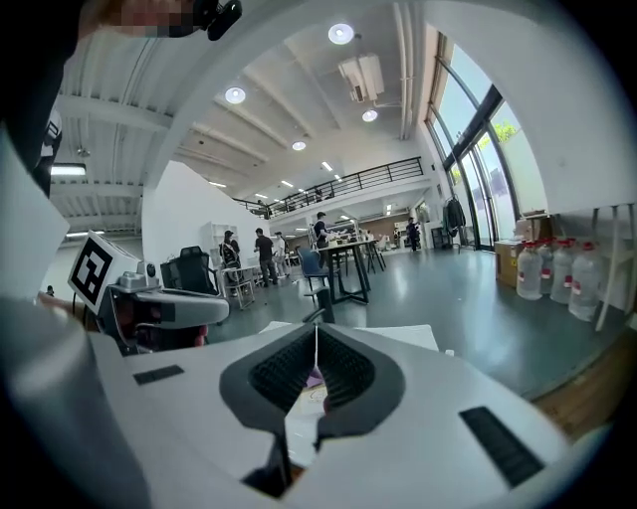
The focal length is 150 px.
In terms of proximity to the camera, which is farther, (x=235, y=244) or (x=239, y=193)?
(x=239, y=193)

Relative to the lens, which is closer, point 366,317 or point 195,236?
point 366,317

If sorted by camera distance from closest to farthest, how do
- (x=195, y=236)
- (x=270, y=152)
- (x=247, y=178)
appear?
(x=195, y=236) → (x=270, y=152) → (x=247, y=178)

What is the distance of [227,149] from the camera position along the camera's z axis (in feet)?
18.33

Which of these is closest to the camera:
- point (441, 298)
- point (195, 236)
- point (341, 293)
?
point (441, 298)

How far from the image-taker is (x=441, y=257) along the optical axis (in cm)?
309.3

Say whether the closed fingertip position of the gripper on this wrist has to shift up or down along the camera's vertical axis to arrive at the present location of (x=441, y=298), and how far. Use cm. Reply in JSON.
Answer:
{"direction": "down", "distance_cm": 47.8}

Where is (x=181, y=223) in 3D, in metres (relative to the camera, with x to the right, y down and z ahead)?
(-3.061, -0.609, 2.593)

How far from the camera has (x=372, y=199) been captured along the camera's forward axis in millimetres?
5561

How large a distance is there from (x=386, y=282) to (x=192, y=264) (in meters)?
3.11

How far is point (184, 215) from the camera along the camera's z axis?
2.69m

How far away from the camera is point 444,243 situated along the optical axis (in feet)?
13.78

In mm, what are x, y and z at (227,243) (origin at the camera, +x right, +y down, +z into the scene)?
(-2084, -170, 3068)

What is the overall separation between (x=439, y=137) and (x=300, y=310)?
5.85m

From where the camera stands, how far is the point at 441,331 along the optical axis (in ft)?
2.85

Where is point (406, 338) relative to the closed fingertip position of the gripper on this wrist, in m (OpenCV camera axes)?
(0.248, 0.191, 0.239)

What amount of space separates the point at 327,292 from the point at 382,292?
71.09 inches

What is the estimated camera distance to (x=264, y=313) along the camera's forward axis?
1.94 metres

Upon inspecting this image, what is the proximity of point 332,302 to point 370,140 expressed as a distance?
6673 millimetres

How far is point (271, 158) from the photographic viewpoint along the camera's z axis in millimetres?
7205

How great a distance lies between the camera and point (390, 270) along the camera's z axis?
9.901ft

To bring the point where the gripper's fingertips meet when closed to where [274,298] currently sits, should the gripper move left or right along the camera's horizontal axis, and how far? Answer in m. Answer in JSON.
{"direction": "left", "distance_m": 0.823}

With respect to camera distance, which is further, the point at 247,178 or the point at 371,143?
the point at 247,178

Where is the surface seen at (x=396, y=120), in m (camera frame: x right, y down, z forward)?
(3.034, -5.136, 4.399)

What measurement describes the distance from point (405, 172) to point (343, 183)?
2.65m

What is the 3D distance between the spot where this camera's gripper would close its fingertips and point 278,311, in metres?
2.08

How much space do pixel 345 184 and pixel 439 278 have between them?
5.65m
